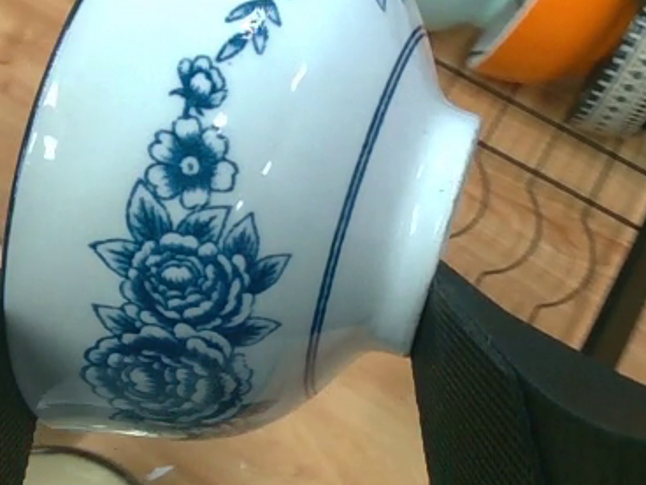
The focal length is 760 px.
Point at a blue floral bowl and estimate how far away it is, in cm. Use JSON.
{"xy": [250, 141], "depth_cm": 10.4}
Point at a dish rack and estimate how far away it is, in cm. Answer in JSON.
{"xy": [576, 199], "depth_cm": 45.8}
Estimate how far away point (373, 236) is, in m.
0.116
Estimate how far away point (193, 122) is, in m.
0.103
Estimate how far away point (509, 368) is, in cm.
8.7
